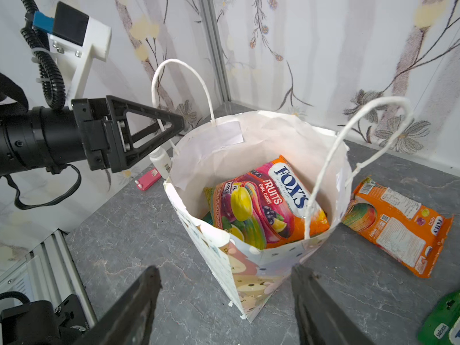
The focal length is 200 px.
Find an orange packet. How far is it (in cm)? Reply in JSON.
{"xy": [400, 225], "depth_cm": 36.7}
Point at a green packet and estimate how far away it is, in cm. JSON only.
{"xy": [441, 332], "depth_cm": 28.1}
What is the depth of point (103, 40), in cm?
20.2
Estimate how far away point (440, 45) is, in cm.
36.8
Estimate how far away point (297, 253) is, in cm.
17.4
